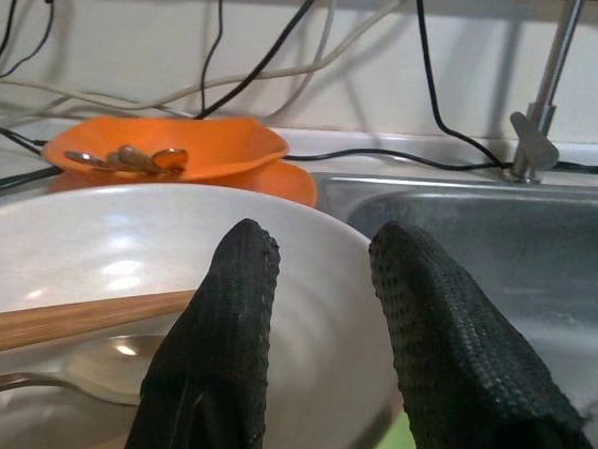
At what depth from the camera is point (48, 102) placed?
50.8 cm

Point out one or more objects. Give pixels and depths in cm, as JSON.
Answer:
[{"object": "wooden stick", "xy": [42, 323], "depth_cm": 13.2}, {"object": "metal spoon", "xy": [95, 372], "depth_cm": 15.6}]

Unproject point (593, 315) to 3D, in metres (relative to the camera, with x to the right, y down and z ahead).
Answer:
(0.358, 0.111, 0.529)

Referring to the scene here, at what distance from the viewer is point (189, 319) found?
70 millimetres

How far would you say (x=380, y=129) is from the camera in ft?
1.80

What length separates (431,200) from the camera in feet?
1.53

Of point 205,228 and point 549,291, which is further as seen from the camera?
point 549,291

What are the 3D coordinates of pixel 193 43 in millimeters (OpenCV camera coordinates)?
(-120, -207, 484)

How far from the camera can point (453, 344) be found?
0.06 metres

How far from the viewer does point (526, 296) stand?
20.41 inches

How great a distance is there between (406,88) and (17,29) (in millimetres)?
459

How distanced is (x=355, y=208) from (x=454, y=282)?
34.8cm

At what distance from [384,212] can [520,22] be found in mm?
281

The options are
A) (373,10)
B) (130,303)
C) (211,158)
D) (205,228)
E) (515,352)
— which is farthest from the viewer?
(373,10)

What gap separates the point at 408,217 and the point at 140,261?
337 millimetres

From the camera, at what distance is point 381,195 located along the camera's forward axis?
0.45 metres

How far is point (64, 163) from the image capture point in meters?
0.27

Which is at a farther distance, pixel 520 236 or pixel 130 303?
pixel 520 236
